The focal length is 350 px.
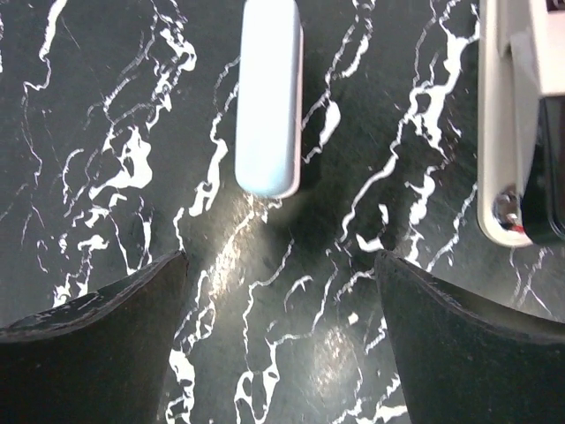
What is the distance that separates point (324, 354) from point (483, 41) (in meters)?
0.207

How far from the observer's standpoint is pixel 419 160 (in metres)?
0.204

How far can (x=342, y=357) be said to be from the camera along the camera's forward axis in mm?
220

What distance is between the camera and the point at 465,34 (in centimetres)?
19.5

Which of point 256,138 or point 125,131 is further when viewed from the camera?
point 125,131

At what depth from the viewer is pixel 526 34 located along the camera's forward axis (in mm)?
157

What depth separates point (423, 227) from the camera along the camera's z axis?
207 millimetres

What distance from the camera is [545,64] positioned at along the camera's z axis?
147 mm

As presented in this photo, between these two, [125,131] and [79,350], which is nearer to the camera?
[79,350]

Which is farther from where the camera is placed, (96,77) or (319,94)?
(96,77)

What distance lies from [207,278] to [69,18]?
0.646ft

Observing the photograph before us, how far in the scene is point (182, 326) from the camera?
0.234m

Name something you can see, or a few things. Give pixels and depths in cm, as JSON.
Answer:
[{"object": "stapler", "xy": [521, 133], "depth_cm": 16.3}]

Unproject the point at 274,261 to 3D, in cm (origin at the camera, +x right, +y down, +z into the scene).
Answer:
(-0.8, 2.9, 22.2)

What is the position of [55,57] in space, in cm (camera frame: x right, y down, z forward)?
(-15.7, -10.8, 23.3)

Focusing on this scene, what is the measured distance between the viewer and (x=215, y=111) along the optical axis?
0.220 m

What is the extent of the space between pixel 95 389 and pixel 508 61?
0.764 ft

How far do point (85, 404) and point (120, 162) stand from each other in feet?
0.618
